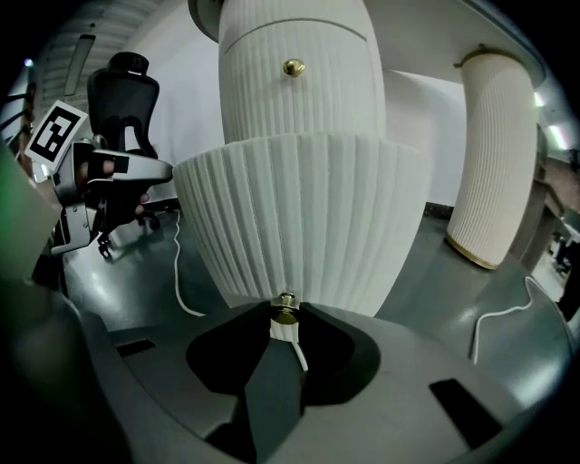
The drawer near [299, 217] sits 94 mm from the camera.
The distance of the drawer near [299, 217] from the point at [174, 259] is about 509 mm.
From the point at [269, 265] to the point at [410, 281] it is 413 mm.
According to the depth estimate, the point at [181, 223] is 669 mm from the camera.
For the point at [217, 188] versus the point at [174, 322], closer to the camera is the point at [217, 188].
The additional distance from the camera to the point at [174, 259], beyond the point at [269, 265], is 280 mm.
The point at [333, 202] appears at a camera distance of 86 mm.
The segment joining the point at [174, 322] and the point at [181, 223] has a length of 639 mm.
